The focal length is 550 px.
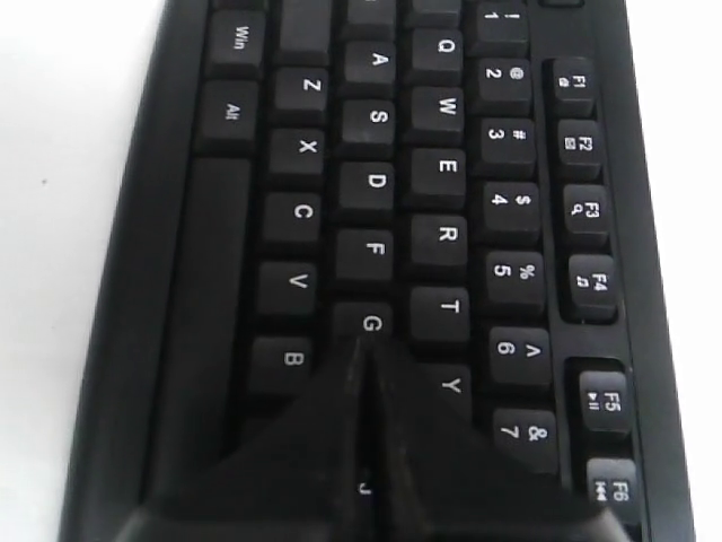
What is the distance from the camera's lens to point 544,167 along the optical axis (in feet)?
0.50

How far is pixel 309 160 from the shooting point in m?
0.15

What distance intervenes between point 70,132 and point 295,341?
0.10 metres

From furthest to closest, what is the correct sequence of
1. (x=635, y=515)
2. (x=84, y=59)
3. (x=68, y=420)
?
(x=84, y=59) → (x=68, y=420) → (x=635, y=515)

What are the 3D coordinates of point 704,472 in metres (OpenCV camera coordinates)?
(0.091, 0.060, 0.149)

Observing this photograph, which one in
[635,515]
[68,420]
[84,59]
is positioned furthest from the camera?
[84,59]

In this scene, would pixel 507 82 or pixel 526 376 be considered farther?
pixel 507 82

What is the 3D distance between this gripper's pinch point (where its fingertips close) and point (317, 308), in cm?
2.9

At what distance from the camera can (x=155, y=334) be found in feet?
0.46

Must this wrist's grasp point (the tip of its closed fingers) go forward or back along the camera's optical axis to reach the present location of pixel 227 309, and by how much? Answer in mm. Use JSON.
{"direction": "forward", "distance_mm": 18}

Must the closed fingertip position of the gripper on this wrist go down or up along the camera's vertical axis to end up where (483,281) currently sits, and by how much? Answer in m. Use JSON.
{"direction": "up", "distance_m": 0.025}

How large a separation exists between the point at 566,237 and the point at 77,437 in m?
0.13

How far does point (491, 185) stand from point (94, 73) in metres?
0.13

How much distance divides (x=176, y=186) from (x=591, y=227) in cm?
11.0

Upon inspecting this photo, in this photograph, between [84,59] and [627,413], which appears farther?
[84,59]

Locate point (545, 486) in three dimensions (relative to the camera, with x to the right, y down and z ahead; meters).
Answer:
(0.021, 0.026, 0.062)

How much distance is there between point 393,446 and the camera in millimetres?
73

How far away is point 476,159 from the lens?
150 millimetres

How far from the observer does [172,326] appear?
0.14 meters

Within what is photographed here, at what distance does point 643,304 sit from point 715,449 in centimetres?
4.8

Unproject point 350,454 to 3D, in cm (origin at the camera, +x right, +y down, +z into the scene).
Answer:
(-0.1, 2.6, 7.0)

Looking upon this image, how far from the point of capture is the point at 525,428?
0.422ft

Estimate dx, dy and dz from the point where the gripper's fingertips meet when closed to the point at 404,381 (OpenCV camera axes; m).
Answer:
(0.006, -0.011, -0.027)

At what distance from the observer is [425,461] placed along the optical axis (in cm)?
6.8

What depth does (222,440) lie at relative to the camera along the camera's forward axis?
129mm

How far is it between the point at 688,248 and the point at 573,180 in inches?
1.87
